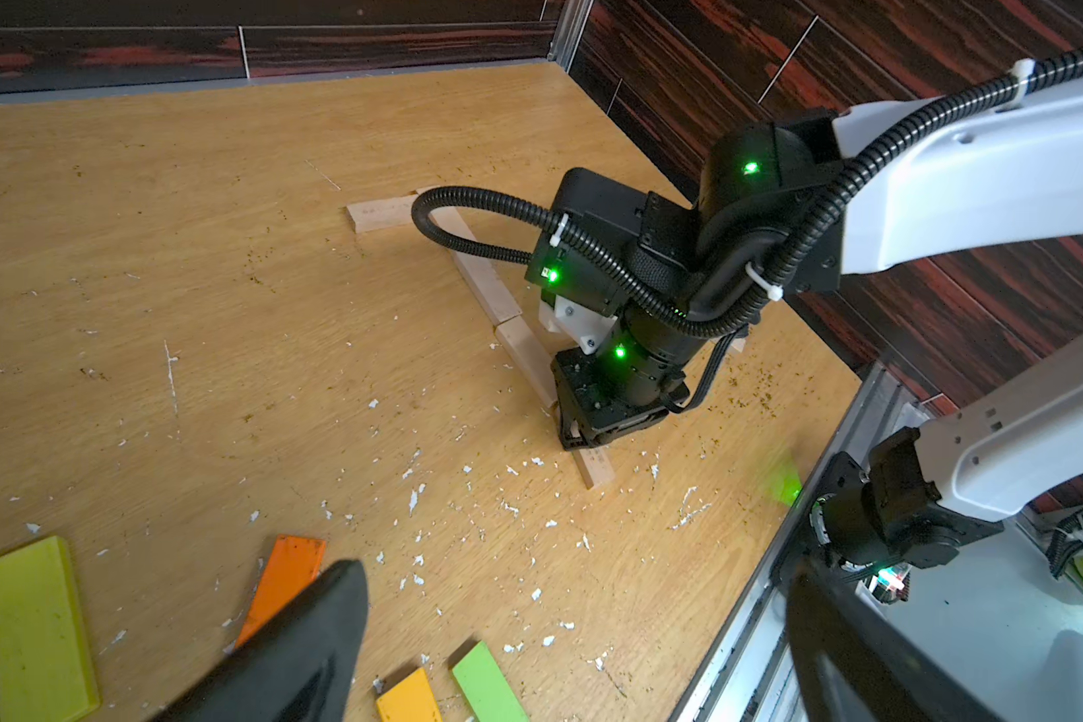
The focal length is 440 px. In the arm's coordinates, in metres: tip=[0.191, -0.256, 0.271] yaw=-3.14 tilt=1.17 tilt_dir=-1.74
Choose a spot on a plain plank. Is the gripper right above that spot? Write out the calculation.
Plain plank: pixel (595, 466)
Spot straight below the gripper: (418, 665)
Error right in the image ≈ 0.124 m
Error up in the image ≈ 0.136 m
Image right, in the arm's axes = (cos(yaw), sin(yaw)) = (cos(-3.14), sin(-3.14)) = (-1.000, -0.002)
Image up, in the arm's axes = (-sin(yaw), cos(yaw)) = (0.002, -1.000)
Move = error right × image right + error up × image up = 0.124 × (-1.000, -0.002) + 0.136 × (0.002, -1.000) = (-0.124, -0.136) m
New position = tip + move = (0.191, -0.256) + (-0.124, -0.136) = (0.067, -0.392) m
Length of the move = √((-0.124)² + (-0.136)²) = 0.184 m
Lined up (within 0.02 m)? 0.184 ≥ 0.02, so no
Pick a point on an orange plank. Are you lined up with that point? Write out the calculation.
Orange plank: pixel (282, 577)
Spot straight below the gripper: (418, 665)
Error right in the image ≈ -0.092 m
Error up in the image ≈ 0.039 m
Image right, in the arm's axes = (cos(yaw), sin(yaw)) = (cos(-3.14), sin(-3.14)) = (-1.000, -0.002)
Image up, in the arm's axes = (-sin(yaw), cos(yaw)) = (0.002, -1.000)
Move = error right × image right + error up × image up = -0.092 × (-1.000, -0.002) + 0.039 × (0.002, -1.000) = (0.092, -0.039) m
New position = tip + move = (0.191, -0.256) + (0.092, -0.039) = (0.283, -0.295) m
Length of the move = √(0.092² + (-0.039)²) = 0.100 m
Lined up (within 0.02 m)? 0.100 ≥ 0.02, so no
